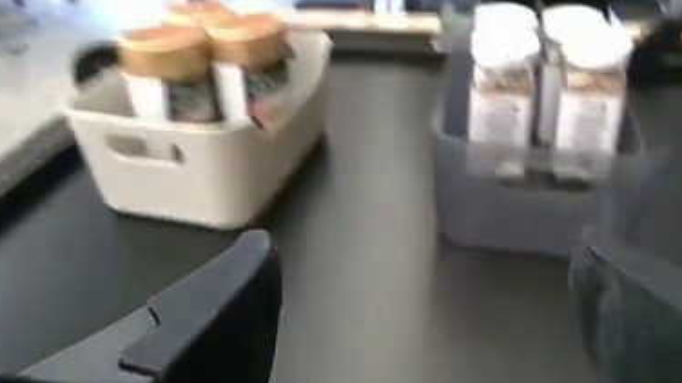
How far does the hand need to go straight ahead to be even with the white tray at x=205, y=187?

around 26.4 centimeters

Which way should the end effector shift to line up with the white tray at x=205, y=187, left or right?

left

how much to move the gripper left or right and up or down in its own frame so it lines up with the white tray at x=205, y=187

left 12.0 centimeters, down 9.7 centimeters

